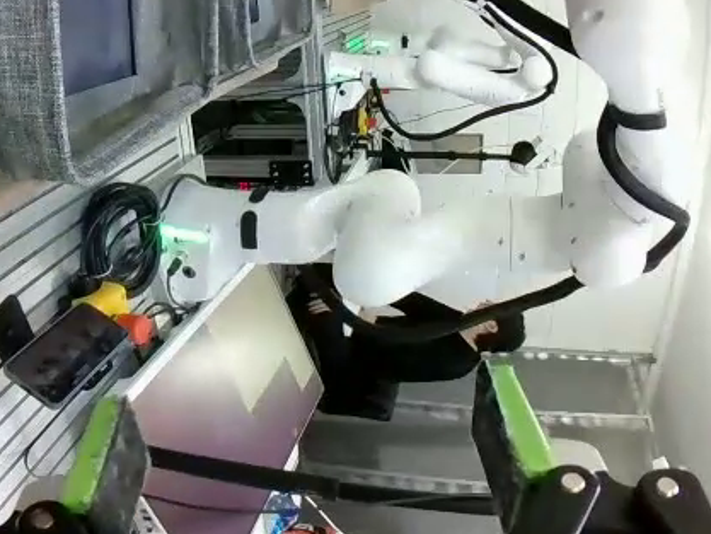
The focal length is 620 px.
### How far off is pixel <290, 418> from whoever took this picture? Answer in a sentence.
The depth at pixel <290, 418> is 120 cm.

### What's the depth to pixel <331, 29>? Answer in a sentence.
In camera coordinates, pixel <331, 29> has a depth of 185 cm.

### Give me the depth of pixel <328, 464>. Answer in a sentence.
Pixel <328, 464> is at a depth of 307 cm.

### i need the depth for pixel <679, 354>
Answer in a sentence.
From the viewpoint of this photo, pixel <679, 354> is 348 cm away.

